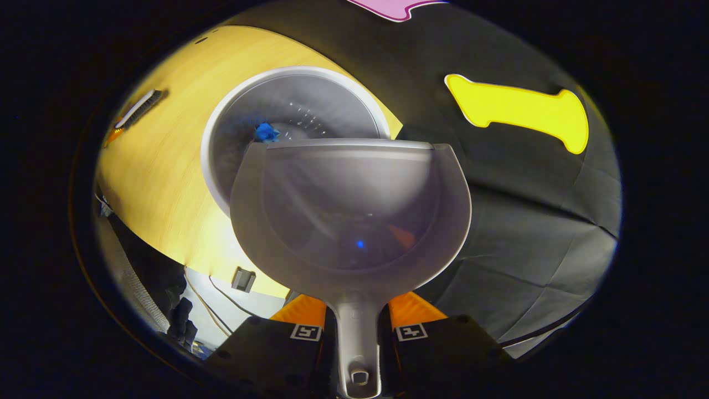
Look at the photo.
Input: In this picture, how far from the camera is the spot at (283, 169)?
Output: Roughly 155 millimeters.
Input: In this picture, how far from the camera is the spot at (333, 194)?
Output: Roughly 162 millimeters.
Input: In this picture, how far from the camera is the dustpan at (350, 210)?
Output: Roughly 164 millimeters.
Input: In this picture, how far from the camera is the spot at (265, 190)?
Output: Roughly 150 millimeters.
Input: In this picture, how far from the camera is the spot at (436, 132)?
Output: Roughly 423 millimeters.
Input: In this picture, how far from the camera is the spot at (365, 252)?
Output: Roughly 152 millimeters.
